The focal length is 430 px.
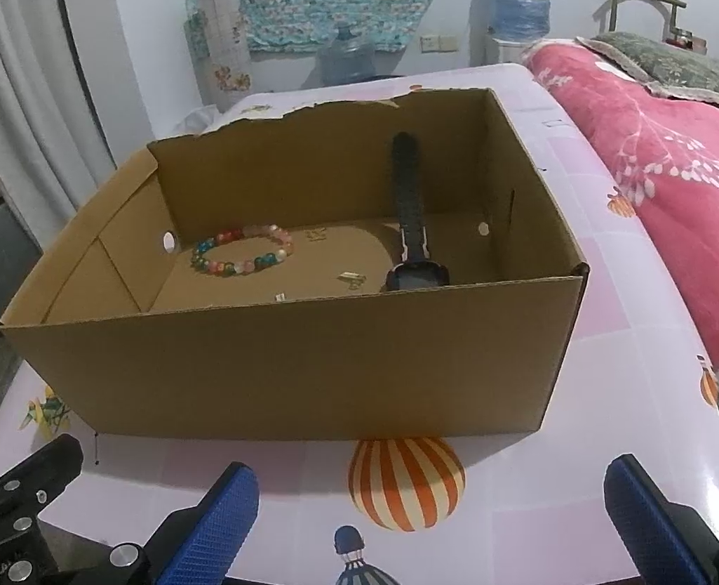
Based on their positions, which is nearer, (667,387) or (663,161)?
(667,387)

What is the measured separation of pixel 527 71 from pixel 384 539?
73.8cm

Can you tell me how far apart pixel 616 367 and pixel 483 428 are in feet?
0.284

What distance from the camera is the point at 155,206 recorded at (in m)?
0.353

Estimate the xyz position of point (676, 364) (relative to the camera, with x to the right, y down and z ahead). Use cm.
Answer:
(17.9, 3.7, 19.4)

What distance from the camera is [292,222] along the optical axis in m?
0.381

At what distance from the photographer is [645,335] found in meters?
0.216

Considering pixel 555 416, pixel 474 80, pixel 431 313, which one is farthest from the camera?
pixel 474 80

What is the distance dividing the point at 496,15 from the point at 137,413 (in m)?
1.978

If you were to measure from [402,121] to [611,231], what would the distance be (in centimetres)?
18.2

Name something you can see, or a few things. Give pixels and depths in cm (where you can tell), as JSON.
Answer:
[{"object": "bracelet", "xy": [242, 250]}, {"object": "watch", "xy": [412, 232], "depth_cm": 31.6}]

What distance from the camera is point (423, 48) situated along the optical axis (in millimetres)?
1825

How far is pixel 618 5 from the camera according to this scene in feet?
4.771

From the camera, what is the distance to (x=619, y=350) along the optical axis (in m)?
0.217

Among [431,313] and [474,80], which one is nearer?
[431,313]

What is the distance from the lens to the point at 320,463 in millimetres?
218

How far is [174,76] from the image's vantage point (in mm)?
1700

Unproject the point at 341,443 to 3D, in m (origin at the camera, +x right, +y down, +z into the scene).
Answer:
(-0.011, 0.081, 0.224)
